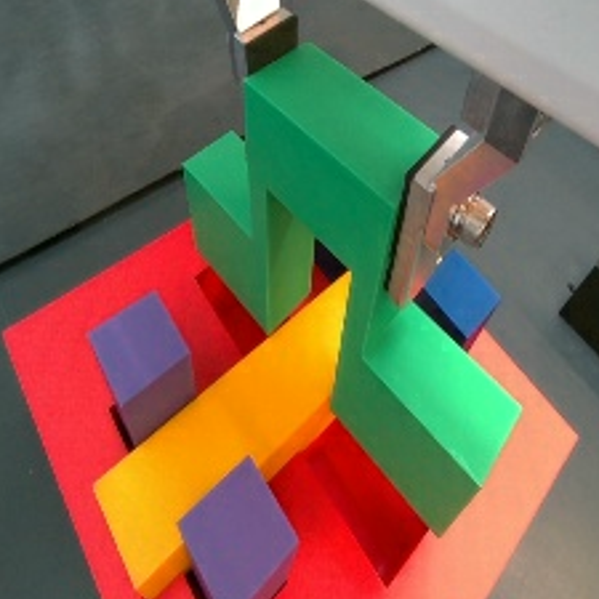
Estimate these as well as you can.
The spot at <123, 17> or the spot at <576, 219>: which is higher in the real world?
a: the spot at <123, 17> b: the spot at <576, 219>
a
